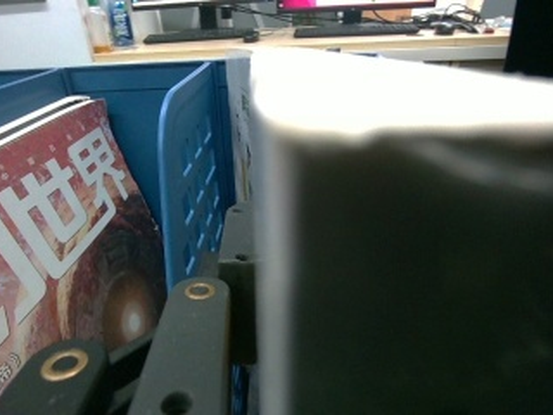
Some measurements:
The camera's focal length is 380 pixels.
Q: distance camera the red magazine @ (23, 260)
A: 13.0 centimetres.
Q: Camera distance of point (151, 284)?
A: 21.0 centimetres.
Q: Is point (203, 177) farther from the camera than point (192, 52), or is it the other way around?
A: Point (192, 52).
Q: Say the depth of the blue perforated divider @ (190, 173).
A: 15.2 centimetres.
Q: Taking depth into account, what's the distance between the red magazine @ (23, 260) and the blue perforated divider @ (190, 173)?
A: 6.9 centimetres.
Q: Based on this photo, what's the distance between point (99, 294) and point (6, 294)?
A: 4.7 centimetres.
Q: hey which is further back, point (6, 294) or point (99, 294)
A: Point (99, 294).
